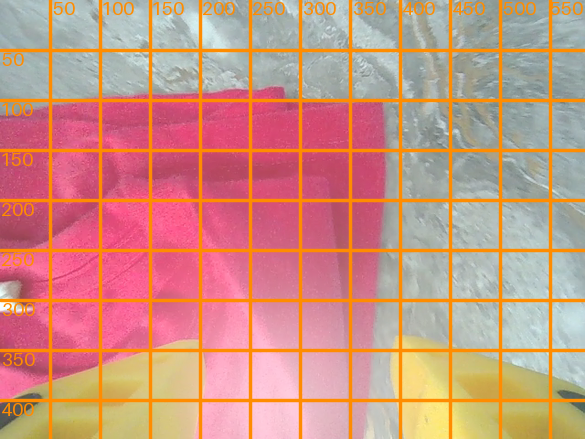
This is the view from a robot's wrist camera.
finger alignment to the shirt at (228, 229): left by 24 millimetres, up by 14 millimetres
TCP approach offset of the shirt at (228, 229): 46 millimetres
